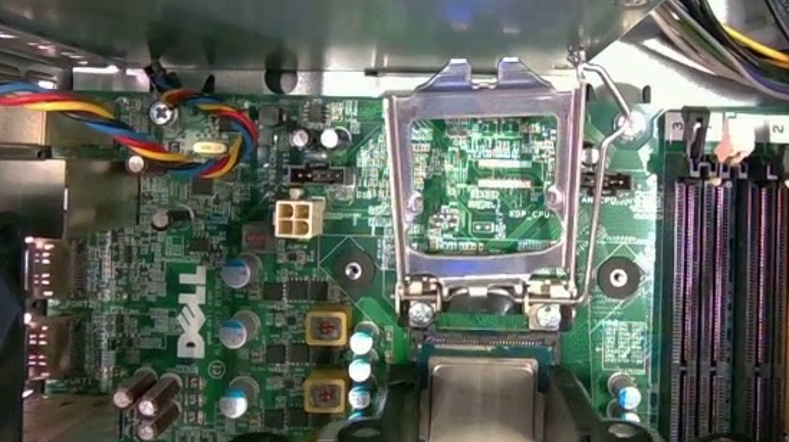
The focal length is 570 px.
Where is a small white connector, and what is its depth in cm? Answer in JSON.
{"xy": [296, 220], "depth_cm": 14.9}
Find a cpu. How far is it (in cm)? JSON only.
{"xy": [482, 418], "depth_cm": 15.1}
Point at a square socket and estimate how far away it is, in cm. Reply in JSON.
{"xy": [482, 340], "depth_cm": 15.5}
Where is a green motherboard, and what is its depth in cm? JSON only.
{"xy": [210, 289], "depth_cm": 16.0}
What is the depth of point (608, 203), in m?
0.161
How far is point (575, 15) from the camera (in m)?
0.102
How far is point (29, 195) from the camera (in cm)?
13.0
